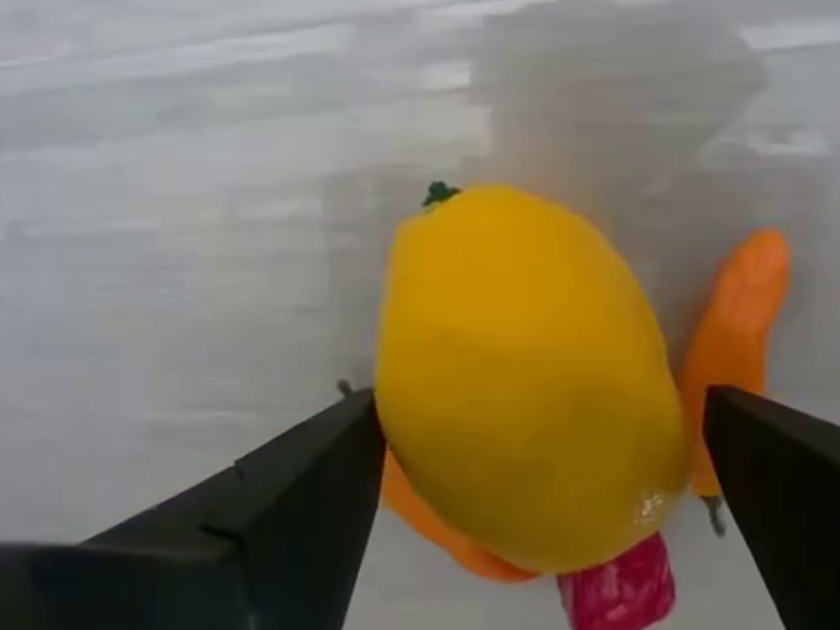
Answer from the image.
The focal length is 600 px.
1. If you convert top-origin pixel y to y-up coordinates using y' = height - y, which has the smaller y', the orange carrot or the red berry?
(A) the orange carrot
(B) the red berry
(B)
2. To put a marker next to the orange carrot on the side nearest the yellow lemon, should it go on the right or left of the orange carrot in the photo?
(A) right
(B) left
(B)
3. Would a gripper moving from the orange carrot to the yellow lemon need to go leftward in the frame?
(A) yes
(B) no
(A)
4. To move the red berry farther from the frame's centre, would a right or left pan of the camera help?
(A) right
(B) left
(B)
